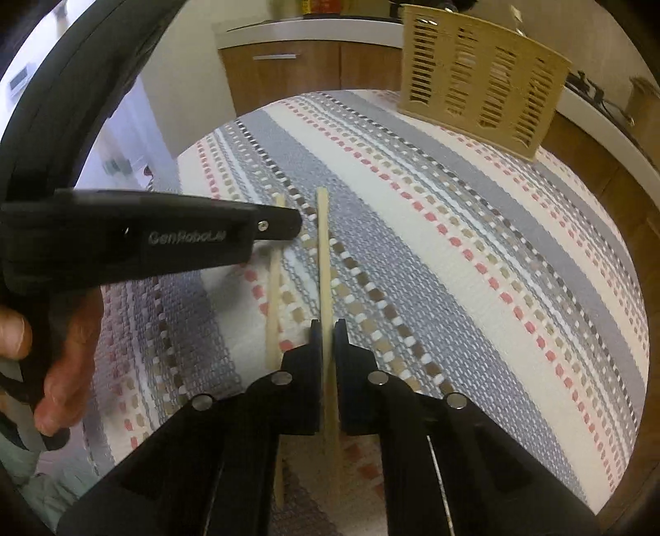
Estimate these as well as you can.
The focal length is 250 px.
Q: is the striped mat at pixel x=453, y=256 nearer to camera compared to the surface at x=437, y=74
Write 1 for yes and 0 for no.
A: 1
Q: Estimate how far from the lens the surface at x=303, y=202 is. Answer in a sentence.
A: The depth at the surface at x=303, y=202 is 184mm.
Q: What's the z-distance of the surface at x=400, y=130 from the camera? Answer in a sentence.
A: Relative to the camera, the surface at x=400, y=130 sits at a depth of 239mm.
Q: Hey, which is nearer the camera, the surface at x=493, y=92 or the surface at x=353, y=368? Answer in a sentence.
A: For the surface at x=493, y=92 versus the surface at x=353, y=368, closer to the camera is the surface at x=353, y=368.
